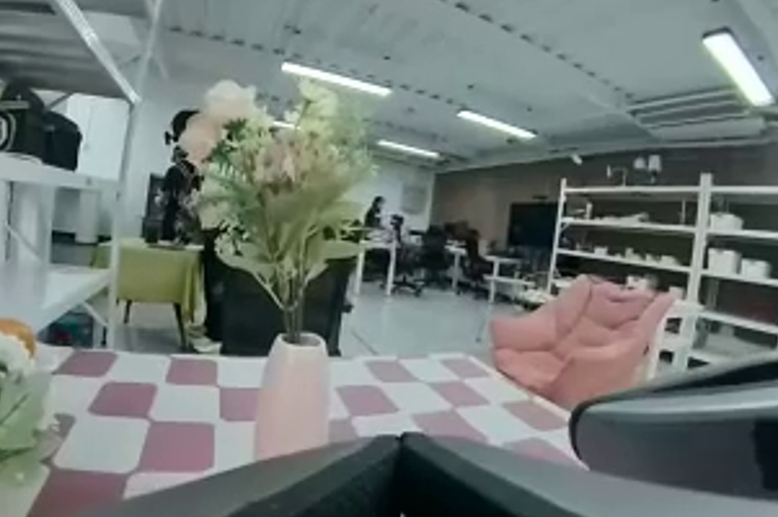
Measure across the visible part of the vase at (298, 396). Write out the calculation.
Physical span ≈ 5.2 cm
Edge pixels: (259, 396), (329, 396)
Span in pixels = 329 − 259 = 70 px
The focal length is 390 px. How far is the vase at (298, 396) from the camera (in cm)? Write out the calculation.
Depth = focal length × physical span / span in pixels = 390 × 5.2 / 70 = 29.0 cm
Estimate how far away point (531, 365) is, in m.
1.706
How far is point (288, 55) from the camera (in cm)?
426.2
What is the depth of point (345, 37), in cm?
369.7
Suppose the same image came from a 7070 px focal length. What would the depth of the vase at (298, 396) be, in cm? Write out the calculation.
Depth = focal length × physical span / span in pixels = 7070 × 5.2 / 70 = 525.2 cm
